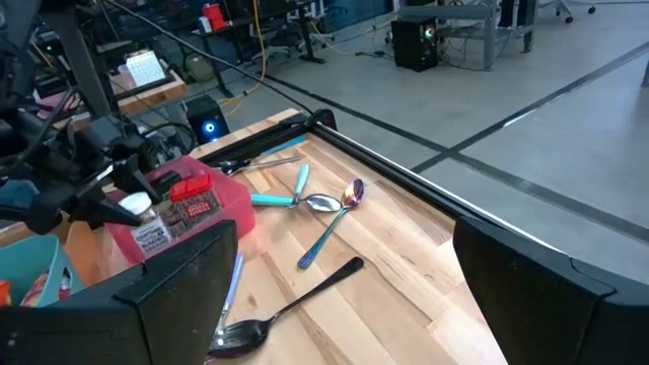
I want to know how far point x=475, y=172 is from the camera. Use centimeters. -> Approximately 190.4 cm.
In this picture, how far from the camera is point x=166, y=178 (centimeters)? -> Its depth is about 56.2 cm.
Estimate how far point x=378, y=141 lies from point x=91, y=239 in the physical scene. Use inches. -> Roughly 82.3 in in a straight line.
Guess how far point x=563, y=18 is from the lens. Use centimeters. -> I'd say 388.7 cm.
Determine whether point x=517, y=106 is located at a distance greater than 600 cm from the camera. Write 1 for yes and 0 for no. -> 0
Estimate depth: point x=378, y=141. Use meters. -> Somewhere near 2.461 m.
